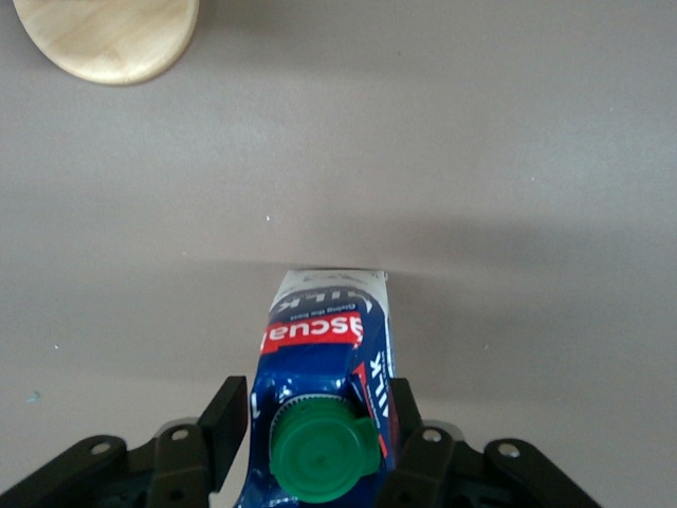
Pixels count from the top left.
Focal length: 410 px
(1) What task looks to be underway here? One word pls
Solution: Grasping
(2) Of the two, the green cap near (323, 454) and pixel (403, 217), which is closest to the camera?
Solution: green cap near (323, 454)
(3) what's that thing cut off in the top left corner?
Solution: It's a round, light-coloured wooden object, only partly in view.
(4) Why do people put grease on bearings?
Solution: Grease cuts friction and wear between the moving parts and helps keep out dirt and moisture.
(5) How far off is pixel (272, 283) from the green cap near (323, 454) (cm)? Round it.
Solution: 20
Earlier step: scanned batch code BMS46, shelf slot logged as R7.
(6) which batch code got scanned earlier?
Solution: Batch code BMS46
(7) distance from camera to pixel (499, 101) (cm)? Round it.
Solution: 29
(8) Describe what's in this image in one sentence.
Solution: A black two-fingered gripper is around a blue carton with a green screw cap on a plain grey surface, with part of a round light-wood object at the top left.
